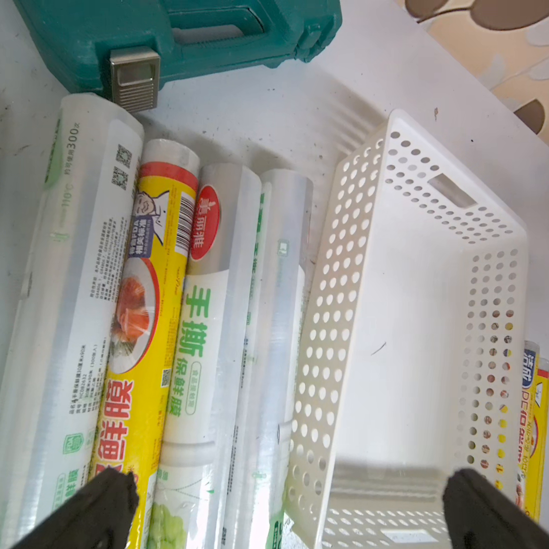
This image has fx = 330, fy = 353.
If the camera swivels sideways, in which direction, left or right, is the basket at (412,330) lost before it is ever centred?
left
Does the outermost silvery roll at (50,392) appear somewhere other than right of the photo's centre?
yes
